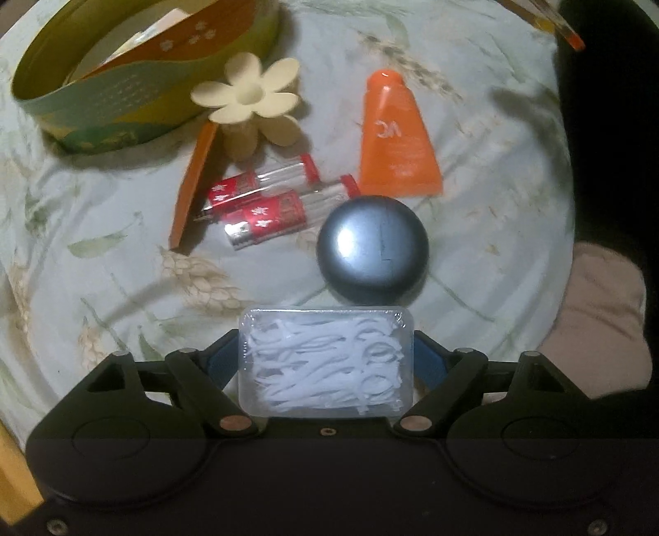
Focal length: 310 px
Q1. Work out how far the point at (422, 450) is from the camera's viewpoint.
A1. about 5.1 cm

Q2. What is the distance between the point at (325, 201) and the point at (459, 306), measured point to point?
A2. about 10.9 cm

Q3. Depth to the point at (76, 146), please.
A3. about 18.8 cm

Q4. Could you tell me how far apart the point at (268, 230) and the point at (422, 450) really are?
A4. about 15.6 cm

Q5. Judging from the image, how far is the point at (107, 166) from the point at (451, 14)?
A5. about 39.3 cm

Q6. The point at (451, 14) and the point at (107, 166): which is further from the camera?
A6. the point at (451, 14)

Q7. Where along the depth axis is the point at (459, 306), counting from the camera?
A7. about 17.5 cm

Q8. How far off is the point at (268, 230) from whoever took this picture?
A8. about 18.6 cm

